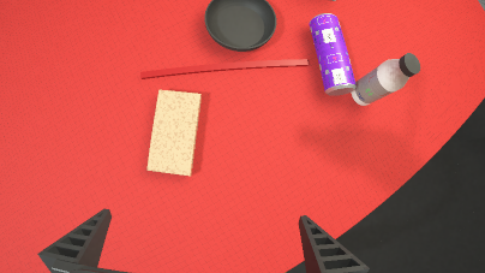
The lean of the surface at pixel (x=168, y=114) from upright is 90°.
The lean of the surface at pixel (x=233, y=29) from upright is 90°.
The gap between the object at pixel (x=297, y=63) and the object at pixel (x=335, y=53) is 18 millimetres.
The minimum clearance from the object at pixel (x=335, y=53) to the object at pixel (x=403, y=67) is 8 millimetres.
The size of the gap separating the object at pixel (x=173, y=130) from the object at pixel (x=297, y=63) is 29 millimetres.
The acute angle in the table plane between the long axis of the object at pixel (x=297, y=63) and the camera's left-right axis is 6°.
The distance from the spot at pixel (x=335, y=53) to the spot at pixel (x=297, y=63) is 68 millimetres.
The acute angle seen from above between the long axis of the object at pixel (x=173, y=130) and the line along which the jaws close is 85°.
